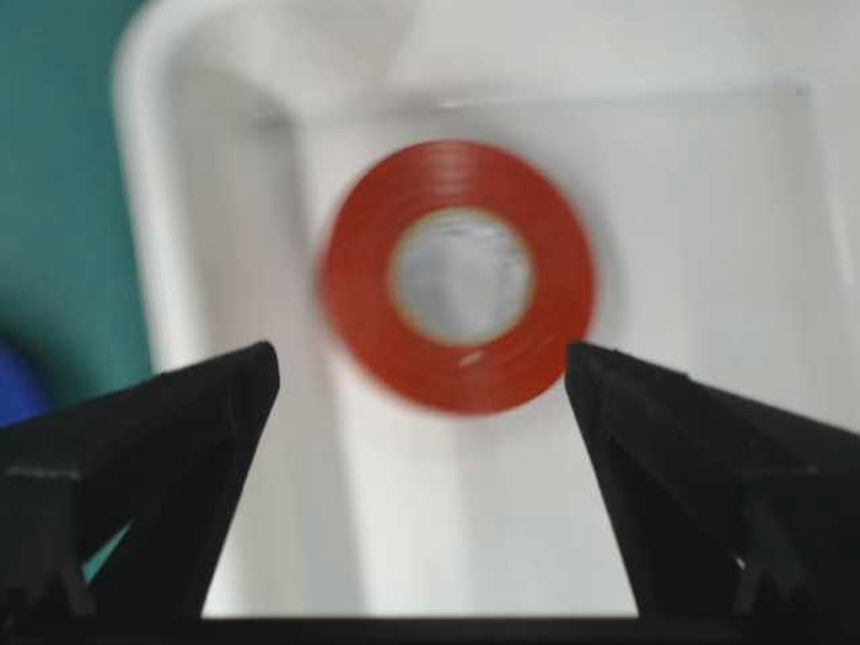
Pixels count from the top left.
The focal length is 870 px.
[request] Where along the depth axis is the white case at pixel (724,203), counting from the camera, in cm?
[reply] 25.9
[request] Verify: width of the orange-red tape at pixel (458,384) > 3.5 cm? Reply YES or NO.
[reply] YES
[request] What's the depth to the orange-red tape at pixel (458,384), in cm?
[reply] 22.7
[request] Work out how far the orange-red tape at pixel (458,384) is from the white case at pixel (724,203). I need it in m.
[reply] 0.101
